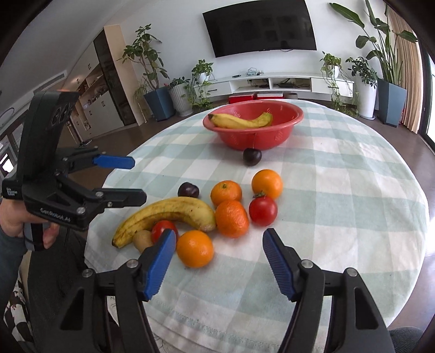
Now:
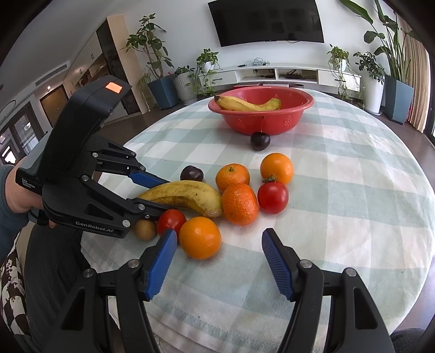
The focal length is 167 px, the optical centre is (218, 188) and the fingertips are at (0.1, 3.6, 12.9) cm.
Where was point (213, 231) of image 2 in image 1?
[206, 243]
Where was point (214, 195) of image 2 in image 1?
[208, 210]
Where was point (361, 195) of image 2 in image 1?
[348, 204]
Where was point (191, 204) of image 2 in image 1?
[187, 219]
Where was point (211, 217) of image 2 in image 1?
[206, 231]
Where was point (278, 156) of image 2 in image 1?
[268, 172]
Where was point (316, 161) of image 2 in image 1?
[306, 174]
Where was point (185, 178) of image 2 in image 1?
[182, 194]
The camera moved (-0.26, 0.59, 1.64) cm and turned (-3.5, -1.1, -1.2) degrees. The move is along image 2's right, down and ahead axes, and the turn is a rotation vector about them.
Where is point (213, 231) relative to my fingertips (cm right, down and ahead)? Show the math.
In image 1: (206, 243)
Lens distortion: small
Corrected for the turn = (206, 243) rotated by (3.5, 1.1, 1.2) degrees = (208, 232)
Shift in x = 208 - 213 = -5 px, too small to triangulate
Estimated depth ~ 13.6 cm
Right of the camera = (x - centre x) * depth / focal length = (213 - 218) * 13.6 / 167 = -0.4 cm
Down from the camera = (y - centre y) * depth / focal length = (231 - 188) * 13.6 / 167 = 3.5 cm
Offset = (right, down, depth) - fingertips = (-0.4, 3.5, 13.6) - (0.1, 3.6, 12.9) = (-0.5, -0.1, 0.7) cm
Between the fingers? maybe
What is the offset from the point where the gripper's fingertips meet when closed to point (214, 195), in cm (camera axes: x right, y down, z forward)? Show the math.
In image 1: (208, 210)
Lens distortion: small
Corrected for the turn = (208, 210) rotated by (3.5, 1.1, 1.2) degrees = (211, 199)
Shift in y = 199 - 195 = 4 px, too small to triangulate
Estimated depth ~ 15.8 cm
Right of the camera = (x - centre x) * depth / focal length = (214 - 218) * 15.8 / 167 = -0.4 cm
Down from the camera = (y - centre y) * depth / focal length = (195 - 188) * 15.8 / 167 = 0.7 cm
Offset = (right, down, depth) - fingertips = (-0.4, 0.7, 15.8) - (0.1, 3.6, 12.9) = (-0.5, -2.9, 2.9) cm
Between the fingers? no
